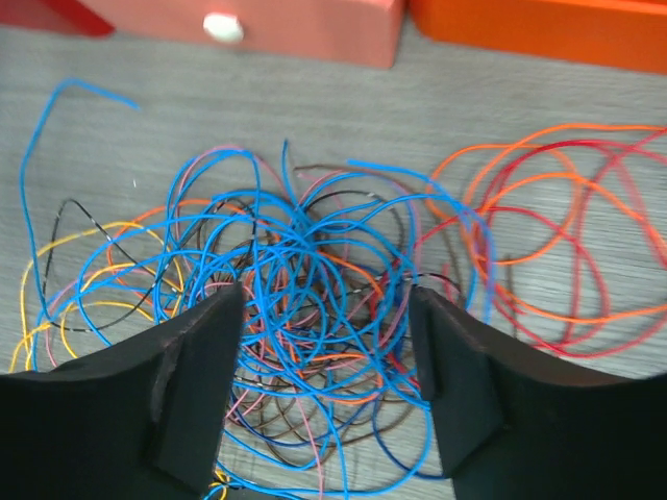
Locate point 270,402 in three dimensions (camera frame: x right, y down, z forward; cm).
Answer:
(-3.9, 9.3, 24.8)

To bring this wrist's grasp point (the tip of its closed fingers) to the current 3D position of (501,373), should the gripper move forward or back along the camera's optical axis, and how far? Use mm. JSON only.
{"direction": "back", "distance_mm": 74}

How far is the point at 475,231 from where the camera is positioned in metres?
0.225

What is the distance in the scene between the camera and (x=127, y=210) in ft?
0.880

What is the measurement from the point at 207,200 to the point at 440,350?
186 millimetres

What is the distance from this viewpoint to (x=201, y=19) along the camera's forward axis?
22.5 cm

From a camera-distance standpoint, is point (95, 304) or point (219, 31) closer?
point (219, 31)

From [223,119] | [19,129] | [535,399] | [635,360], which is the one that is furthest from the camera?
[19,129]

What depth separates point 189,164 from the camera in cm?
25.7

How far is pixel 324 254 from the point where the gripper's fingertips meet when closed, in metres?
0.084

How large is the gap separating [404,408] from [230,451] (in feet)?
0.369

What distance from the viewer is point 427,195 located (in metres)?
0.224

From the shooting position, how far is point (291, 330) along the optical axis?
234 mm

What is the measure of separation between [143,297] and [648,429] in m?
0.250

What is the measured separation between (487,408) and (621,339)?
18.1cm

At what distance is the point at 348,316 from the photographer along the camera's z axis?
0.768ft

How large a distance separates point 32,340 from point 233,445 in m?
0.152

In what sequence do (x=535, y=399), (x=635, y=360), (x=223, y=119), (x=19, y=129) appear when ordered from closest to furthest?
(x=535, y=399) → (x=635, y=360) → (x=223, y=119) → (x=19, y=129)

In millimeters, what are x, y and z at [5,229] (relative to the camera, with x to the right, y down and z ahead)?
(-233, -14, 285)

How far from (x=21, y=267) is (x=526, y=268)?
33.1cm

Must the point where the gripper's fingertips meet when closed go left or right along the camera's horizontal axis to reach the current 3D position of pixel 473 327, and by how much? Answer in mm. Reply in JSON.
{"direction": "right", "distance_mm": 38}

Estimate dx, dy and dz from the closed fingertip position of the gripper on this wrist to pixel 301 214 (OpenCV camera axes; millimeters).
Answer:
(-16, -38, 84)

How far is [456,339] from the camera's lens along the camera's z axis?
10.2 cm

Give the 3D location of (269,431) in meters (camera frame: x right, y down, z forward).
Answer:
(-0.040, 0.111, 0.248)

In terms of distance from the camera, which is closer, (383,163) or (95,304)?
(383,163)

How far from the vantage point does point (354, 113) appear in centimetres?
24.2

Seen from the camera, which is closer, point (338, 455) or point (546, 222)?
point (546, 222)
